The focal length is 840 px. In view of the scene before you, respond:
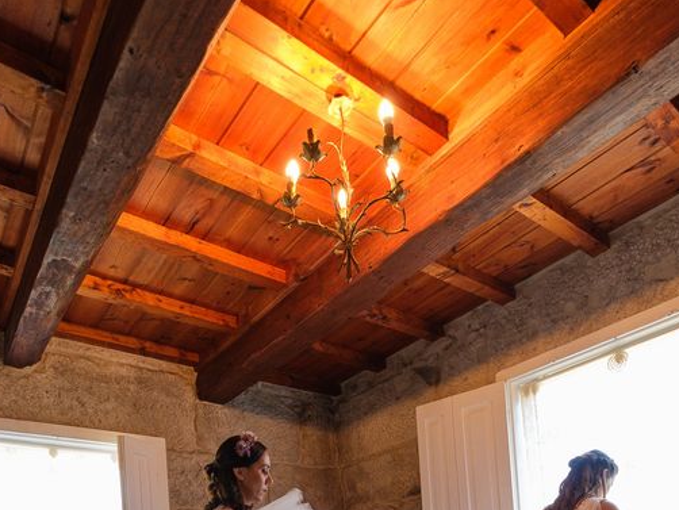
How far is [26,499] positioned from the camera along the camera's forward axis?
239 inches

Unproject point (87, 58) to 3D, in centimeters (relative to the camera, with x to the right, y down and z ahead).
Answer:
(-85, -66, 285)

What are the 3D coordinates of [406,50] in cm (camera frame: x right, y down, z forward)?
(26, -78, 323)

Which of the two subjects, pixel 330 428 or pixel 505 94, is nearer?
pixel 505 94

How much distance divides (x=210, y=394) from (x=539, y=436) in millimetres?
2093

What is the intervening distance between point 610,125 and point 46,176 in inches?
89.1

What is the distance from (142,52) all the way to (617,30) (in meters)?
1.59

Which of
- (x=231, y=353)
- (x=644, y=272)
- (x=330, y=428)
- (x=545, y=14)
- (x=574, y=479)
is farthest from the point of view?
(x=330, y=428)

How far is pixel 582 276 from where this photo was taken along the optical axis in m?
4.69

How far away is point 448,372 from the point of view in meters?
5.40

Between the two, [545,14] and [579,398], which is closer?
[545,14]

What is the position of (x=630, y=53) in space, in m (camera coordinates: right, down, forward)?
(0.98, -0.68, 2.85)

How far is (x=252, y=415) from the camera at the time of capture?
581 cm

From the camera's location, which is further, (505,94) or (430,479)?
(430,479)

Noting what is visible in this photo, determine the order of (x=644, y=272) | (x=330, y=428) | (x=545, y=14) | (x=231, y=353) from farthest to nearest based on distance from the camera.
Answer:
(x=330, y=428)
(x=231, y=353)
(x=644, y=272)
(x=545, y=14)

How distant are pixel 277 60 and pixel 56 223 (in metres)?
1.17

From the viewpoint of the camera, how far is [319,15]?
10.0 ft

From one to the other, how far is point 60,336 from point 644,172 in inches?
133

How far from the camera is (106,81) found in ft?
8.66

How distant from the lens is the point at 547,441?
15.6 ft

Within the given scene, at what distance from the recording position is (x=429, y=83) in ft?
11.2

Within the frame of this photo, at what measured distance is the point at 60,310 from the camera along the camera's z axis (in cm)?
419

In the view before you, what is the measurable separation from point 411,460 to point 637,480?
1.47 meters
